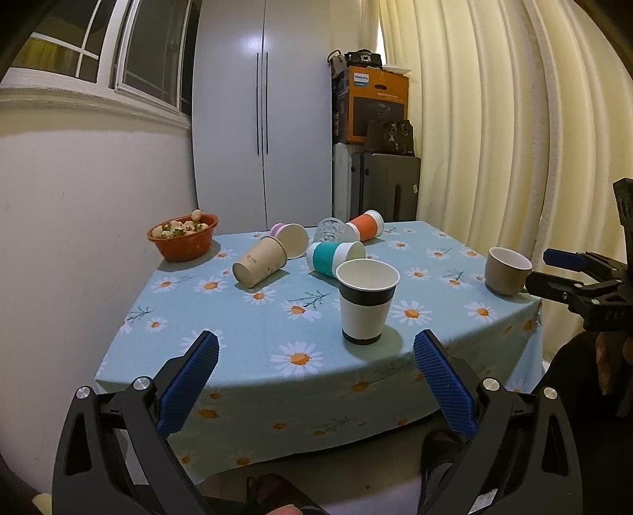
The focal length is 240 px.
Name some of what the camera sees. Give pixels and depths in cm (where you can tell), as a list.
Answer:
- table (253, 317): 34.7 cm
- tipped teal-sleeved paper cup (335, 258)
- upright black-banded white paper cup (367, 300): 25.9 cm

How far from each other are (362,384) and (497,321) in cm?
24.9

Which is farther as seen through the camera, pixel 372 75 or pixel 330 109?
pixel 330 109

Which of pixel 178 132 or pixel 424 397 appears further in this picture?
pixel 178 132

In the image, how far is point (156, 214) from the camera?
3.212 ft

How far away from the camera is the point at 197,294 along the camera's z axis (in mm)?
398

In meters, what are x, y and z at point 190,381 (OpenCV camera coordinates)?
(-0.048, 0.044, 0.076)

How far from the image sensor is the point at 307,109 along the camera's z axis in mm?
1486

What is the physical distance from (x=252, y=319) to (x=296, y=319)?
2.59 inches

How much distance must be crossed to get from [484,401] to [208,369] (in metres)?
0.109

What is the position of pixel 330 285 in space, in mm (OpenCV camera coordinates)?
(23, 35, 430)

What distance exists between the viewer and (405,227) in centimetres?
72.6

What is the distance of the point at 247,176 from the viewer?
1610 millimetres

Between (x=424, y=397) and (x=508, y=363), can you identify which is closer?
(x=424, y=397)

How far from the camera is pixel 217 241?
627 mm

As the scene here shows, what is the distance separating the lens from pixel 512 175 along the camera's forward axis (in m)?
0.717

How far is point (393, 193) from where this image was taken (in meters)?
1.358

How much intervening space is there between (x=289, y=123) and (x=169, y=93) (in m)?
0.866
